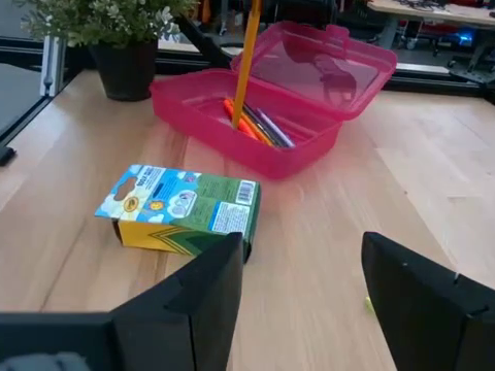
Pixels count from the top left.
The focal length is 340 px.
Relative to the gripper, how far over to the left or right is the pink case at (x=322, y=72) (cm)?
6.1cm right, more or less.

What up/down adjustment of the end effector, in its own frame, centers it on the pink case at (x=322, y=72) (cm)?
About 4.1cm up.

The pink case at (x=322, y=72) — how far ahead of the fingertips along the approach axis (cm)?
Still 38.2cm.

